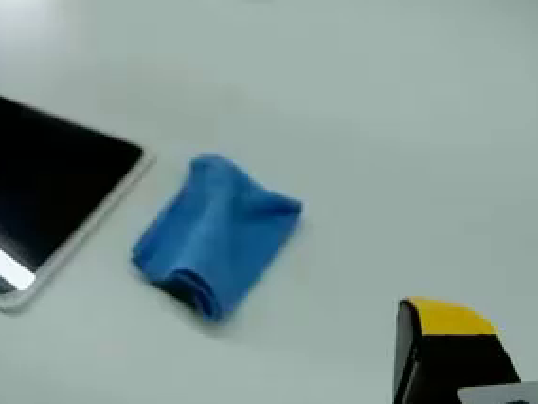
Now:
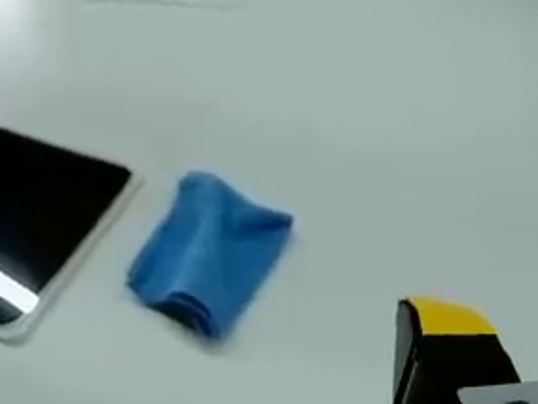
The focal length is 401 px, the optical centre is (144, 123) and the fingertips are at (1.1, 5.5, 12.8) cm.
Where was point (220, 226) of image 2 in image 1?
[230, 208]
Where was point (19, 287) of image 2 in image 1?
[22, 259]
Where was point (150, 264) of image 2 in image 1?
[156, 241]
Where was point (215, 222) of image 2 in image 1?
[224, 204]
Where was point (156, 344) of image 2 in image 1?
[157, 324]
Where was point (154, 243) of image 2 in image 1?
[161, 221]
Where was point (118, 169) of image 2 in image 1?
[130, 147]
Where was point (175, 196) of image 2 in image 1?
[186, 176]
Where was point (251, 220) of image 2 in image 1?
[261, 205]
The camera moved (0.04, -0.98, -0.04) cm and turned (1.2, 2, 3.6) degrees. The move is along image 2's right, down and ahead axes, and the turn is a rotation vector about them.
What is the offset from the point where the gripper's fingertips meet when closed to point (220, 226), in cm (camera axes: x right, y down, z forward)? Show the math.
In image 1: (230, 208)
Lens distortion: too large to triangulate
Depth by eye ≈ 23.6 cm
Right of the camera ≈ 4.6 cm
Down from the camera ≈ 6.3 cm
Offset = (right, down, depth) - fingertips = (4.6, 6.3, 23.6) - (1.1, 5.5, 12.8) = (3.5, 0.8, 10.8) cm
Between the fingers? no
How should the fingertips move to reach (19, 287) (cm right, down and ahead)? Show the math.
In image 1: (22, 259)
Lens distortion: too large to triangulate
Depth by eye ≈ 23.4 cm
Right of the camera ≈ -8.1 cm
Down from the camera ≈ 10.6 cm
Offset = (right, down, depth) - fingertips = (-8.1, 10.6, 23.4) - (1.1, 5.5, 12.8) = (-9.2, 5.1, 10.6) cm
Between the fingers? no
